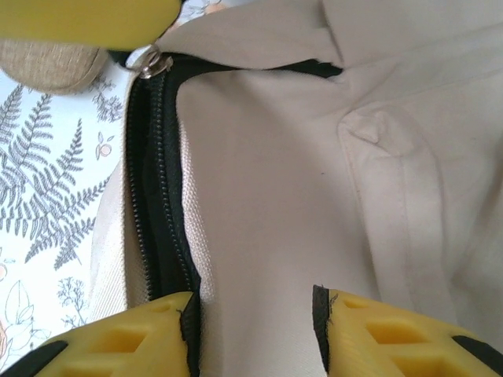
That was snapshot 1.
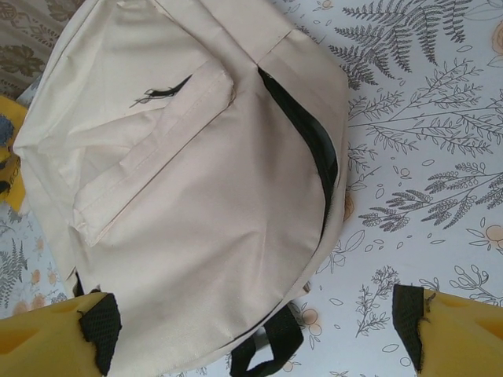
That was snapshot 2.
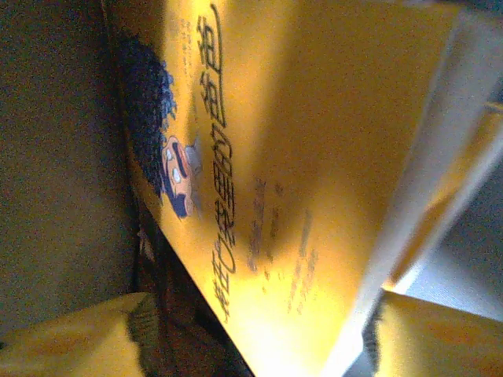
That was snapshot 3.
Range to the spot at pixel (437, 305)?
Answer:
7.6 centimetres, roughly.
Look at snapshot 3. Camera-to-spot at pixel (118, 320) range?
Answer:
Roughly 7.3 centimetres.
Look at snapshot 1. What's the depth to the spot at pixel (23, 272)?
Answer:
Somewhere near 19.0 centimetres.
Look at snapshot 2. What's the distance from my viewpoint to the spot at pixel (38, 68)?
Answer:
Estimated at 55.1 centimetres.
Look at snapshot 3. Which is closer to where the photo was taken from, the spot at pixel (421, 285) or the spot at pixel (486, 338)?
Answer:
The spot at pixel (486, 338) is nearer the lens.
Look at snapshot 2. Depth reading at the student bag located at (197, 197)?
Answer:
Maybe 26.6 centimetres.
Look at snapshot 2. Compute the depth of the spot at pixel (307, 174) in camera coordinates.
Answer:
I'd estimate 21.6 centimetres.
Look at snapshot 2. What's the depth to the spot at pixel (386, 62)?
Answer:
Around 25.0 centimetres.
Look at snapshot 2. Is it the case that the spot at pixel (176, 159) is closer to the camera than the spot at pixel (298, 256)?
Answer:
no
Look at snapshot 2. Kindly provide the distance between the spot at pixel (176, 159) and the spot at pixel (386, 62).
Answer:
About 19.7 centimetres apart.
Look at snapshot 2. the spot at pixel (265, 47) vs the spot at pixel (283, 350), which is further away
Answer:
Looks like the spot at pixel (265, 47).
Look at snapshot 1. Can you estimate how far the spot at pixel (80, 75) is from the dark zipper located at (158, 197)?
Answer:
Best guess: 14.1 centimetres.
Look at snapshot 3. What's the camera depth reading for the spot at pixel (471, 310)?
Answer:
10.8 centimetres from the camera.
